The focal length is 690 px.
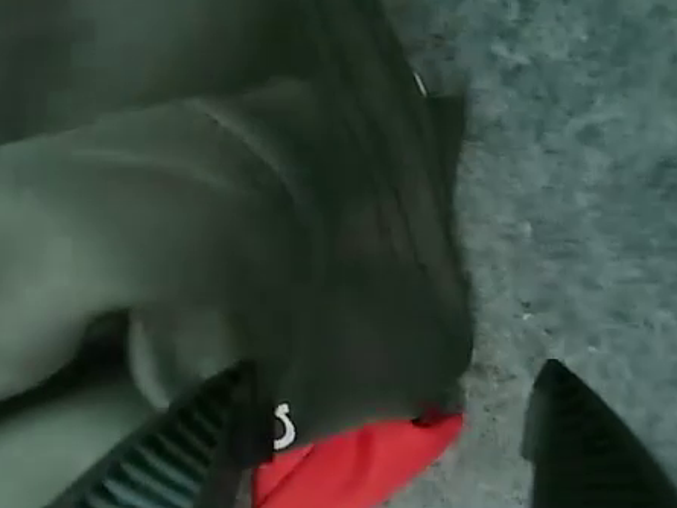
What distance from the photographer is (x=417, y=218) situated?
220mm

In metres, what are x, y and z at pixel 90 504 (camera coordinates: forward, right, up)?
(0.090, -0.033, -0.033)

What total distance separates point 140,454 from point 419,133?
0.481ft

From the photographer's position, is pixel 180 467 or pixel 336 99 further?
pixel 336 99

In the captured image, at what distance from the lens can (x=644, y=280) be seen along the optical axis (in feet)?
0.758

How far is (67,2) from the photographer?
0.664 feet

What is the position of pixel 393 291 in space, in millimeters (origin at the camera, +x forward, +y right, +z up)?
(215, 17, -12)

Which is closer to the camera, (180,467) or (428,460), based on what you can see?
(180,467)

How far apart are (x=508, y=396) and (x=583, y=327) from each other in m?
0.035

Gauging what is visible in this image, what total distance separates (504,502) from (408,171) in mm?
126

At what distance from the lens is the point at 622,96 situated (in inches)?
8.74

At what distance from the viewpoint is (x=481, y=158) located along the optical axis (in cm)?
22.9

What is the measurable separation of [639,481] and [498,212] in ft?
0.469

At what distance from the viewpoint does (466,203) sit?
0.761 feet

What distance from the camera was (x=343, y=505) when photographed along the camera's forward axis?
0.751ft

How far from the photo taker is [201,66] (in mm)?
205

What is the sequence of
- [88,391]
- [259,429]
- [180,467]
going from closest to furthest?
[180,467], [259,429], [88,391]

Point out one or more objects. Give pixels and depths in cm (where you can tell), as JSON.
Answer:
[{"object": "dark shirt", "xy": [134, 201]}, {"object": "red shirt", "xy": [346, 487], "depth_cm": 22.6}]
